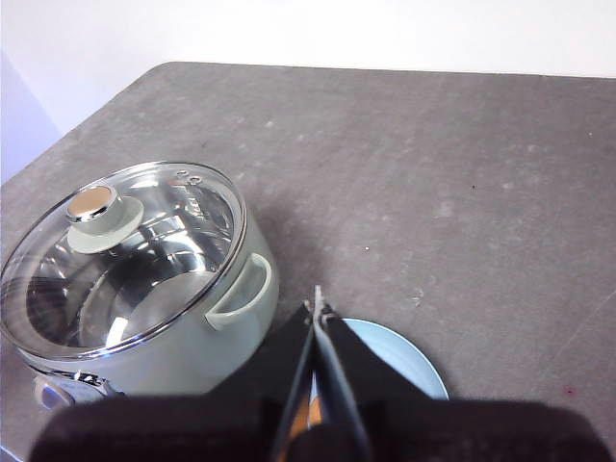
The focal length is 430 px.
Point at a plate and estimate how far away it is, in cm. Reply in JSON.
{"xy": [404, 360], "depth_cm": 40.7}
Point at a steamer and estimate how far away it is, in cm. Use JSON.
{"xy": [231, 322], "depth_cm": 37.6}
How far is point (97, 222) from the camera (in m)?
0.39
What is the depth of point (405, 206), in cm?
55.9
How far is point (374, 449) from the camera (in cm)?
6.5
